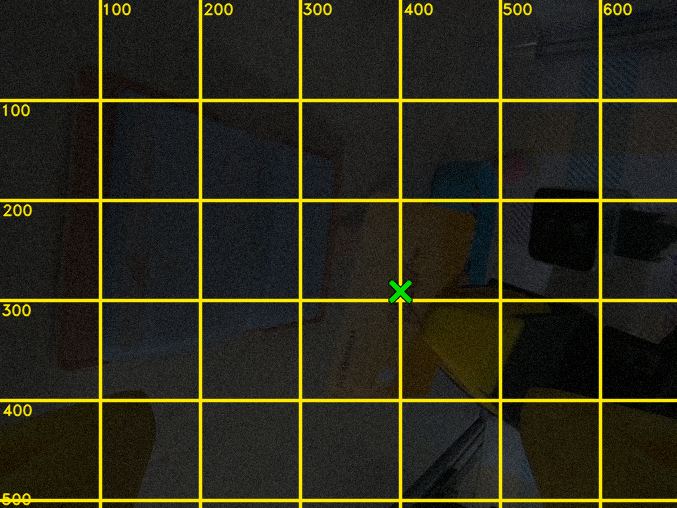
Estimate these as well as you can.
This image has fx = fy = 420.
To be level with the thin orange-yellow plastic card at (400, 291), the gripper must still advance 8.0 cm.
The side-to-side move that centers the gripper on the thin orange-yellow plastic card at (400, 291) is 2.7 cm right.
